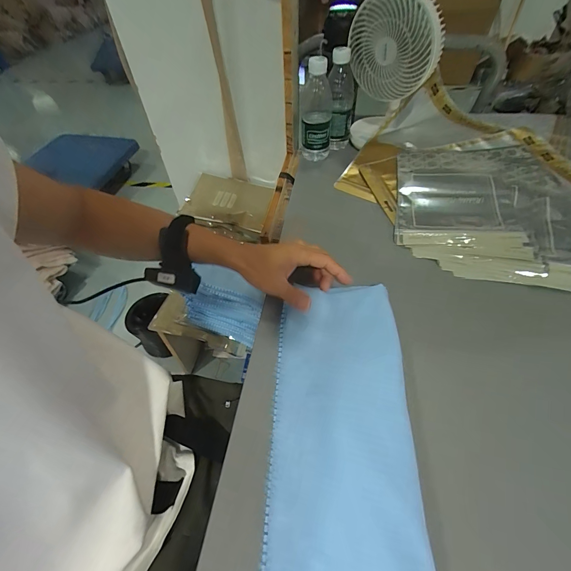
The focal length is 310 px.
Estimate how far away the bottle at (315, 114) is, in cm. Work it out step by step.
Opposite edges: (315, 55), (315, 161)
Real span ≈ 20.5 cm
Span in the image = 161 − 55 = 106 px
Distance from the camera = focal length × real span / span in the image = 310 × 20.5 / 106 = 60.0 cm
